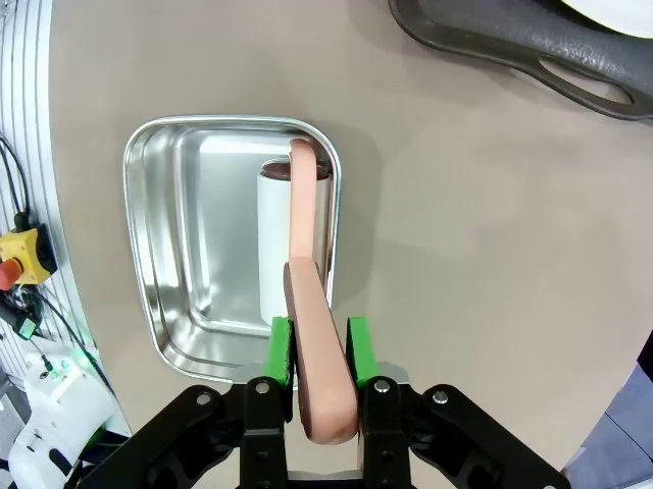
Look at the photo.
Along the camera's viewing axis, the spot at (103, 58) is 0.214 m out.
The distance from the spot at (489, 220) to the spot at (475, 153) is 0.050 m.
The spot at (229, 127) appears at a camera distance of 0.221 m.
distance from the spot at (103, 58) to the spot at (358, 148) is roughly 0.203 m
The camera depth at the spot at (336, 28) is 0.203 m.
The camera's distance to the spot at (537, 128) comes out to 0.217 m.
